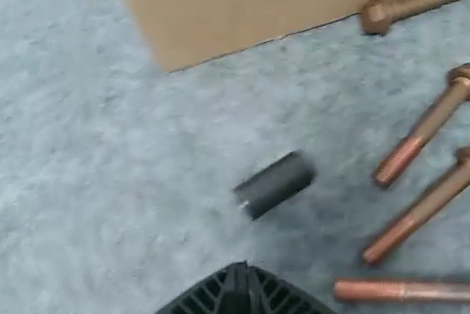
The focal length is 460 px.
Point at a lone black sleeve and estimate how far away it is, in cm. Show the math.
Position in the image: (274, 183)
Edge pixels: (266, 168), (286, 199)
Span in pixels = √((286 − 266)² + (199 − 168)²) = 37 px
Real span ≈ 1.7 cm
Depth = focal length × real span ÷ span in pixels = 460 × 1.7 ÷ 37 = 21.1 cm
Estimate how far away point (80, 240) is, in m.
0.225
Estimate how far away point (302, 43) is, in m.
0.255
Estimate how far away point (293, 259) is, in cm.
21.3
